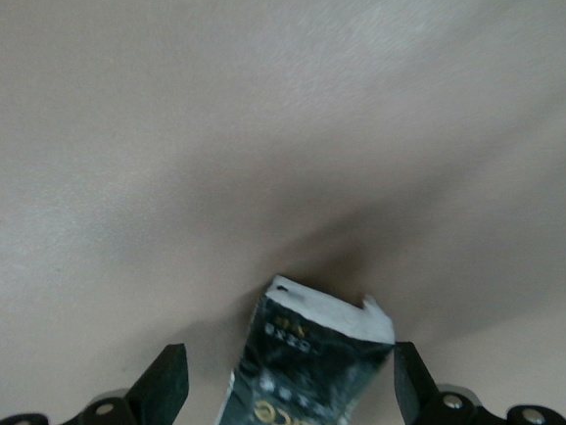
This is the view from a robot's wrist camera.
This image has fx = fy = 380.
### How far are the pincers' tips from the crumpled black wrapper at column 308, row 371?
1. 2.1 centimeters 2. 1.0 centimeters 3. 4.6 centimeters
1. 2.1 centimeters

